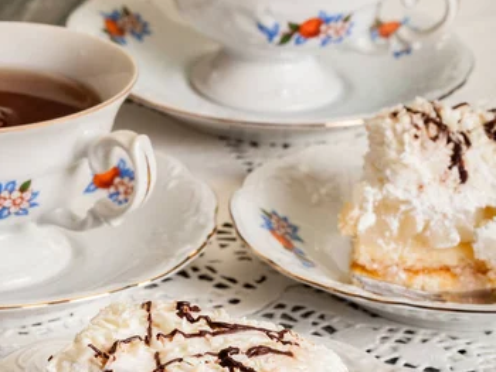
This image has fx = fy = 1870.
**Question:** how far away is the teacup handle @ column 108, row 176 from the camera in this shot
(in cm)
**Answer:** ~59.6cm

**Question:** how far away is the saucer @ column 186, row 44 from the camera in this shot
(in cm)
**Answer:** ~77.5cm

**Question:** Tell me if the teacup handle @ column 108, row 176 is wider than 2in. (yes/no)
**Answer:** No

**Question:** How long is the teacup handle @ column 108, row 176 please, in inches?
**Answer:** ~1.4in

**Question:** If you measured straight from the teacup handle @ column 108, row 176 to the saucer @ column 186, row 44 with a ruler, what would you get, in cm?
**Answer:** ~19.4cm

